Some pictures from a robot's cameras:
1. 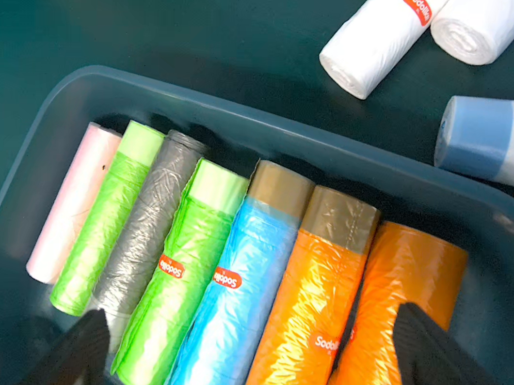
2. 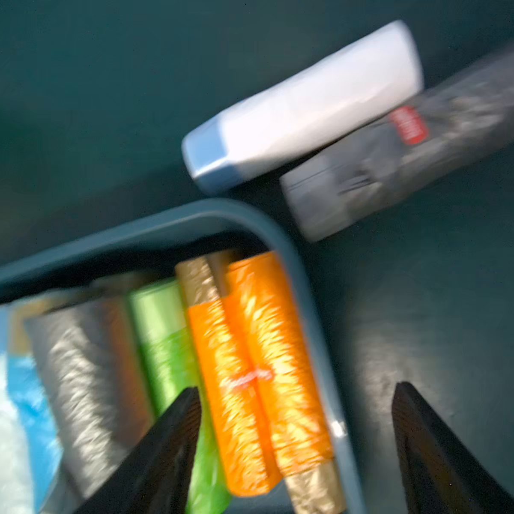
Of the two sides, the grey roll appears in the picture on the right.
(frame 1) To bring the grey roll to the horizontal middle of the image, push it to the right.
